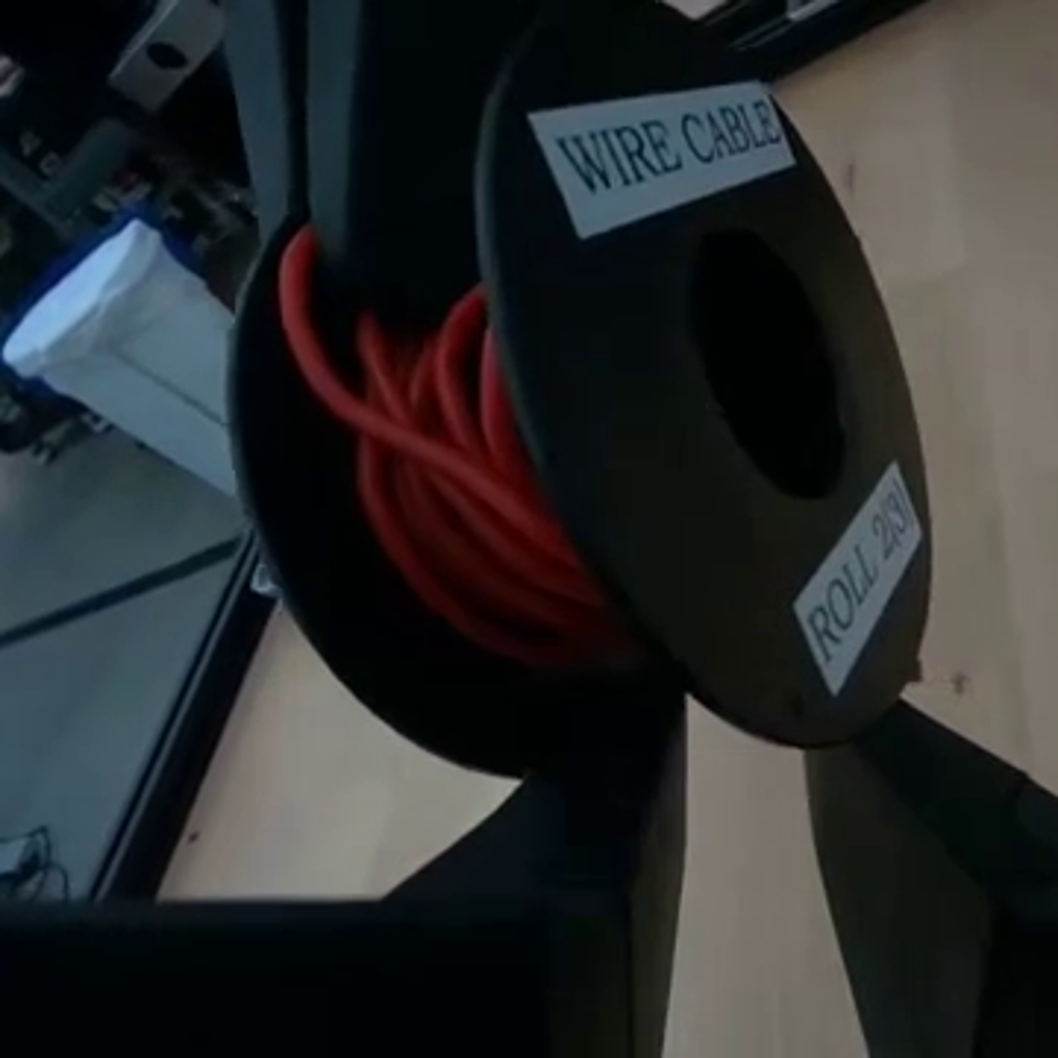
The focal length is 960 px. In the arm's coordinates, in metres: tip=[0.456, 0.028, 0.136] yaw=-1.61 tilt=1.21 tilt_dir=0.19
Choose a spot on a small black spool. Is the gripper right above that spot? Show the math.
Small black spool: at (712, 459)
Spot straight below the gripper: (752, 703)
Gap right in the picture ≈ 0.016 m (as if seen from straight overhead; perspective puts the point's pixel left of the landing spot)
Gap up in the picture ≈ -0.006 m (as if seen from straight overhead; perspective puts the point's pixel above the landing spot)
Picture right, in the arm's axes = (cos(yaw), sin(yaw)) = (cos(-1.61), sin(-1.61)) = (-0.039, -0.999)
Picture up, in the arm's axes = (-sin(yaw), cos(yaw)) = (0.999, -0.039)
Move = gap right · picture right + gap up · picture up = 0.016 · (-0.039, -0.999) + (-0.006) · (0.999, -0.039) = (-0.007, -0.016) m
New position = tip + move = (0.456, 0.028) + (-0.007, -0.016) = (0.449, 0.012) m
Length of the move = √((-0.007)² + (-0.016)²) = 0.017 m
Lined up (within 0.02 m)? 0.017 < 0.02, so yes
